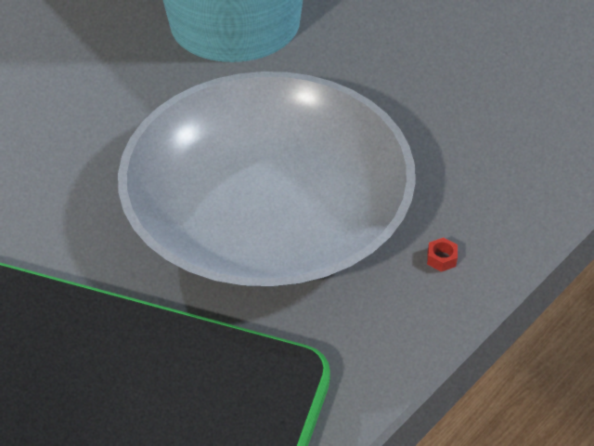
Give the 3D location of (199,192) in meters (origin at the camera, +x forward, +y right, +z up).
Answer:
(0.350, -0.034, 0.011)

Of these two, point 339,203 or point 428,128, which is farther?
point 428,128

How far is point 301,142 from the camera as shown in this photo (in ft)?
1.202

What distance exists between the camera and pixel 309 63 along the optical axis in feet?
1.321

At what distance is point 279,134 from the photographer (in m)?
0.369

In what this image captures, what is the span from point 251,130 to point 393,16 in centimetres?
9.6

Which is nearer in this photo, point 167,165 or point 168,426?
point 168,426

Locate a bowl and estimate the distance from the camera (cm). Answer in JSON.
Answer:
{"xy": [266, 178], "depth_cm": 35.5}

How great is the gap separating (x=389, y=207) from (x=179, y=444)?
10.7cm

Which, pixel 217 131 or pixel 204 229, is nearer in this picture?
pixel 204 229

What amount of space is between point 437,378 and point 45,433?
117 millimetres

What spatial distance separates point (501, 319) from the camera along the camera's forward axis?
1.053 feet

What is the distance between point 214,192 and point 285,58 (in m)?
0.082

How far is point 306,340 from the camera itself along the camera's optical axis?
31.4 centimetres

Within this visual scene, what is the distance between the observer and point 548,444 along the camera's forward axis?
115.0 centimetres

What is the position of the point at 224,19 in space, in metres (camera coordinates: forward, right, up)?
(0.384, -0.028, 0.078)

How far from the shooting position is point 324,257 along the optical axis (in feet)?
1.075

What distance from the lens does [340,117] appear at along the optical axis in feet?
1.196
